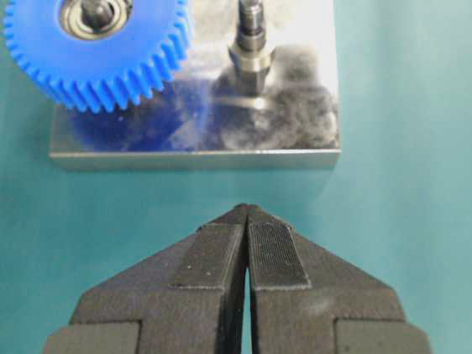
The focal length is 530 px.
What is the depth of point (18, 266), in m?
0.277
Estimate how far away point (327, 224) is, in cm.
28.1
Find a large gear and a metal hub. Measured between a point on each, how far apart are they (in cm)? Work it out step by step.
Large gear: pixel (94, 75), depth ≈ 22.6 cm
Metal hub: pixel (90, 20), depth ≈ 23.4 cm
Difference across the image ≈ 2.6 cm
Depth difference = 23.4 - 22.6 = 0.8 cm
Straight-line distance = sqrt(difference across the image^2 + depth difference^2) = sqrt(2.6^2 + 0.8^2) = 2.7 cm
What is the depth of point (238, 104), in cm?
27.9
